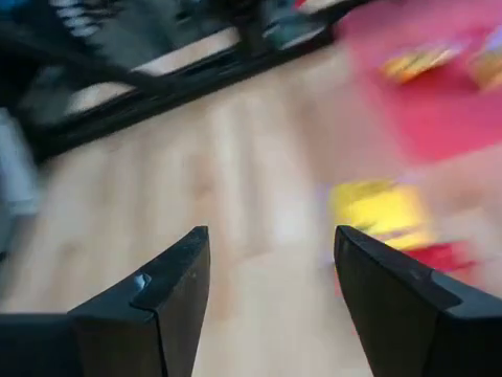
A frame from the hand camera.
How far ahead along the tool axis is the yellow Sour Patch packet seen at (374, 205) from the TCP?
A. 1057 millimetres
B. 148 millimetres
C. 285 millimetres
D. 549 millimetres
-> B
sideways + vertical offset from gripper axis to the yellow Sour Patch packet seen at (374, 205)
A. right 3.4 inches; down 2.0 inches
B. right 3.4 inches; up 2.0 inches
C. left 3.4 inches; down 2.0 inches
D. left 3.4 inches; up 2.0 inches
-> A
